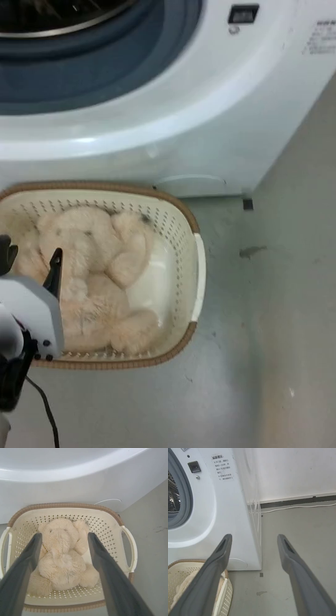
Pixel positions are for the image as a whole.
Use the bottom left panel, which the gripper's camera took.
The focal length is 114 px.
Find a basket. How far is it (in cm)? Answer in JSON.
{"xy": [65, 505], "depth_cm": 30.2}
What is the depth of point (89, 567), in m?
0.352
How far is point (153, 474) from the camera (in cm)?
24.1
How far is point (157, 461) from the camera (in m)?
0.206
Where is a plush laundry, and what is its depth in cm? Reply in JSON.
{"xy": [60, 557], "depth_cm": 27.1}
